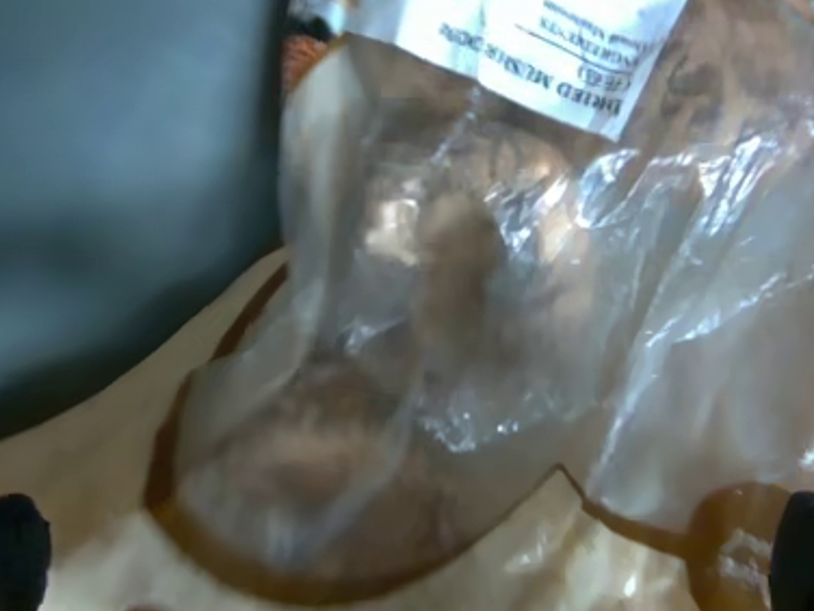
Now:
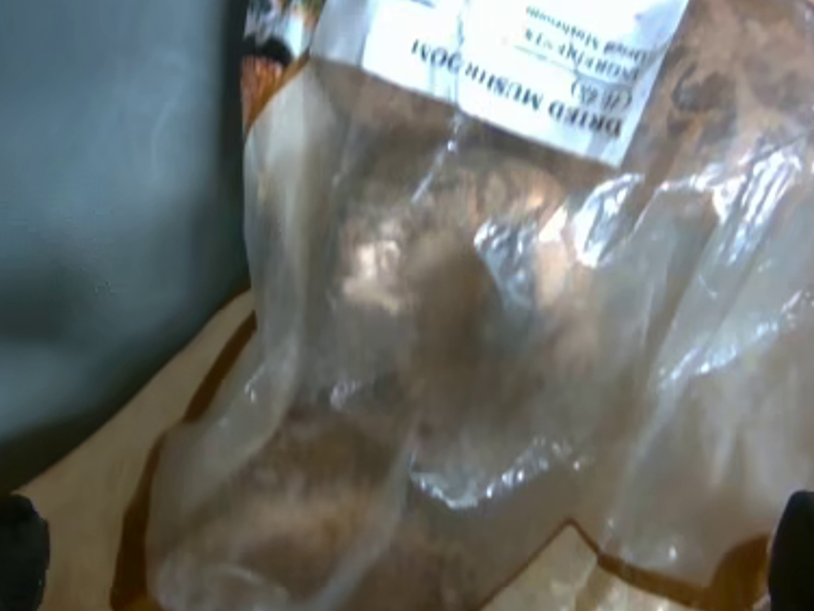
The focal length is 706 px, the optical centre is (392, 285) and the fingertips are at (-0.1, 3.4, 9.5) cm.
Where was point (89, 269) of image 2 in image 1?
[141, 218]
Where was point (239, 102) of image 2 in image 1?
[280, 74]
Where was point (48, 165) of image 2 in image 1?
[109, 121]
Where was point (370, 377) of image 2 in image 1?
[385, 325]
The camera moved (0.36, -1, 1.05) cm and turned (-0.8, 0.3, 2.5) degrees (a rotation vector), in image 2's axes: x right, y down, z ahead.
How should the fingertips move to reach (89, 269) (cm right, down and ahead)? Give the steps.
Match in image 1: (141, 218)
Lens distortion: small
Without the rotation = (141, 218) rotated by (0.8, -0.3, -2.5) degrees = (134, 219)
Disparity in y = 219 - 269 = -50 px
Pixels from centre = 219 - 285 = -66 px
Depth = (focal length * move down - pixels from centre * move ahead) / disparity = (706 * (-1) - (-66) * 1.05) / (-50) = (-706 - (-69.3)) / (-50) = -636.7 / (-50) = 12.7 cm
Right of the camera = (x - centre x) * depth / focal length = (89 - 392) * 12.7 / 706 = -5.5 cm
Down from the camera = (y - centre y) * depth / focal length = (269 - 285) * 12.7 / 706 = -0.3 cm
From the fingertips = (right, down, depth) - fingertips = (-5.5, -0.3, 12.7) - (-0.1, 3.4, 9.5) = (-5.4, -3.7, 3.2) cm
Between the fingers? no
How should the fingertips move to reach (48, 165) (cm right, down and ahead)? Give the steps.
Match in image 1: (109, 121)
Lens distortion: small
Without the rotation = (109, 121) rotated by (0.8, -0.3, -2.5) degrees = (97, 123)
Disparity in x = 97 - 48 = 49 px
Pixels from centre = 97 - 392 = -295 px
Depth = (focal length * move right - pixels from centre * move ahead) / disparity = (706 * 0.36 - (-295) * 1.05) / 49 = (254.16 - (-309.75)) / 49 = 563.91 / 49 = 11.5 cm
Right of the camera = (x - centre x) * depth / focal length = (48 - 392) * 11.5 / 706 = -5.6 cm
Down from the camera = (y - centre y) * depth / focal length = (165 - 285) * 11.5 / 706 = -2.0 cm
From the fingertips = (right, down, depth) - fingertips = (-5.6, -2.0, 11.5) - (-0.1, 3.4, 9.5) = (-5.5, -5.4, 2.0) cm
Between the fingers? no
